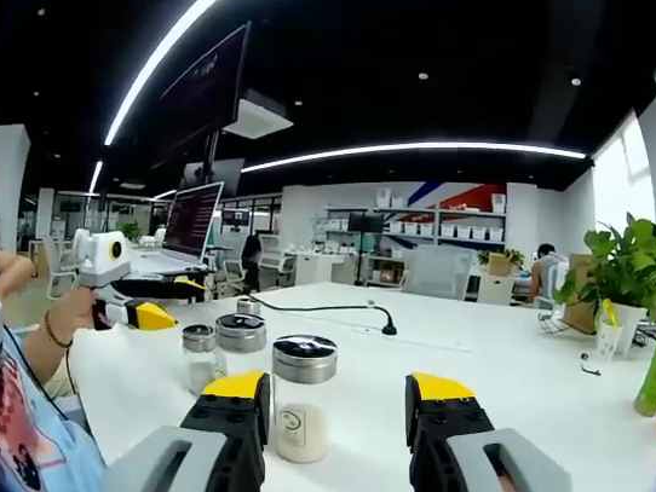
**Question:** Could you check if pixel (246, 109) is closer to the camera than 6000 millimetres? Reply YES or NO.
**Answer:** YES

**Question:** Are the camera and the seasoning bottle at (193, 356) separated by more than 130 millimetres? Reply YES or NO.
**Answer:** YES

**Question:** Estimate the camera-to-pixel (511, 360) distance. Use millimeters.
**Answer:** 381 millimetres from the camera.

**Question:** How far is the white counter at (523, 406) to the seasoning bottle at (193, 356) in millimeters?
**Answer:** Just about 452 millimetres.

